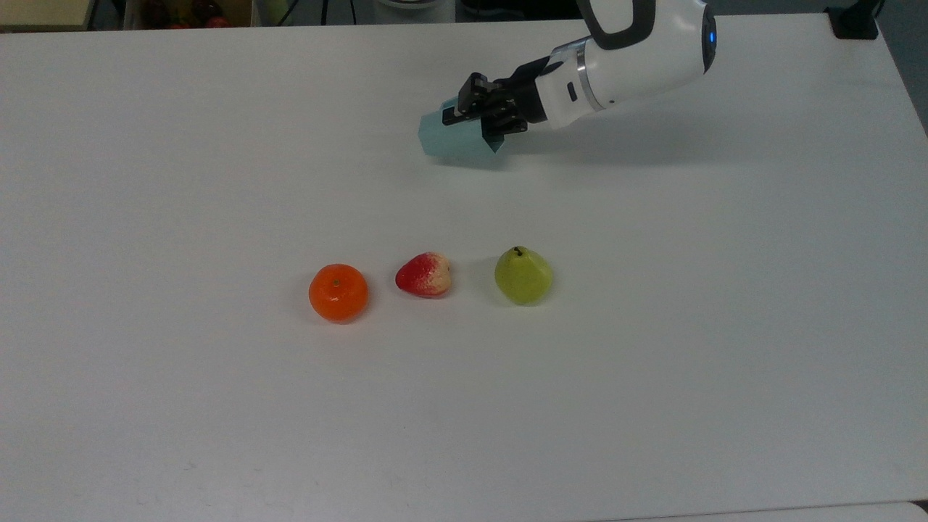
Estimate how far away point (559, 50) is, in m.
0.769
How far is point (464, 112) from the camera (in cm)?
86.7
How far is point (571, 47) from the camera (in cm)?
75.8
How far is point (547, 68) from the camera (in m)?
0.740
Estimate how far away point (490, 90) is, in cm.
81.8
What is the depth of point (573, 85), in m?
0.741
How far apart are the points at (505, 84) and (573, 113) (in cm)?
11.0
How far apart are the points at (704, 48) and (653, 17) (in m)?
0.063
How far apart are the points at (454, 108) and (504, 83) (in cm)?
9.6
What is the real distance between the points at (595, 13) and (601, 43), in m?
0.034
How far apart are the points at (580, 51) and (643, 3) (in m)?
0.092
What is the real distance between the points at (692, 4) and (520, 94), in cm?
21.7
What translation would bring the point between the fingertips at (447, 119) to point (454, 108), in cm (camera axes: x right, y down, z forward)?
1.1, -0.9, -2.7
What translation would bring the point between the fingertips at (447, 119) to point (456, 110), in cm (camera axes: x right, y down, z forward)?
1.3, -0.6, -2.8
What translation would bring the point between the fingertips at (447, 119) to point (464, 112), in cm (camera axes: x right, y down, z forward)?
2.3, -0.1, -4.0
